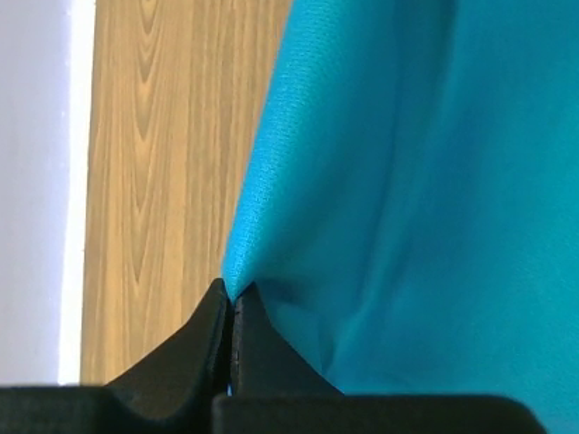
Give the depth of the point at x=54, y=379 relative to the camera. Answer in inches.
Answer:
Estimated at 16.2 inches.
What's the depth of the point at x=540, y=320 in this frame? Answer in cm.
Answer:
Looks like 16.3 centimeters.
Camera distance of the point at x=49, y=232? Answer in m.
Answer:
Approximately 0.399 meters.
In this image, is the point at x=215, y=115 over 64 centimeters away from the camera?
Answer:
No
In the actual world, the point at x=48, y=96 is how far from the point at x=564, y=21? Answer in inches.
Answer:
13.6 inches
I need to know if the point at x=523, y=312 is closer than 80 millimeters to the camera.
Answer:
No
